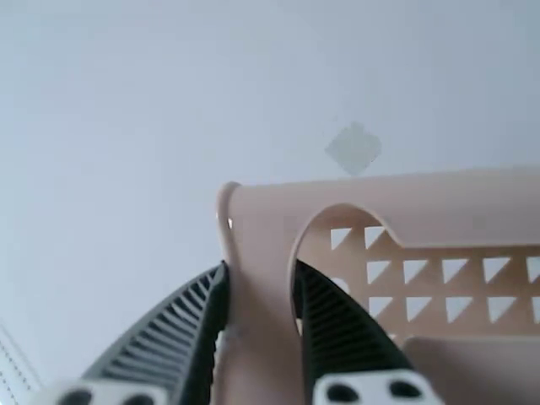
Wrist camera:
Camera distance of the point at [89, 326] (cm)?

48.5 centimeters.

Camera distance of the point at [180, 194] (cm)?

46.0 centimeters.

Camera distance of the point at [265, 82] (cm)?

44.4 centimeters.

Camera distance of the point at [434, 122] (cm)?

40.8 centimeters.

Camera distance of the point at [497, 117] (cm)?

39.0 centimeters.

Camera distance of the point at [432, 83] (cm)?

40.7 centimeters.

What distance is the point at [196, 151] from the camera at (cm)?

45.6 centimeters.

Kindly provide the distance between the point at [432, 83] and the point at [196, 151]. (Unit: cm)

27.1 centimeters.

